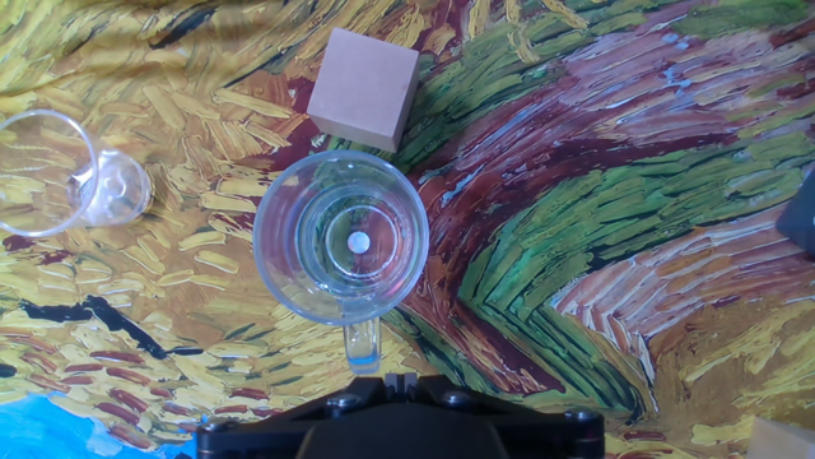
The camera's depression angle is 87°.
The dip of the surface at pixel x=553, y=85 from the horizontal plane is 0°.
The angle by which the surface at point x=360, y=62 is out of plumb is 90°.
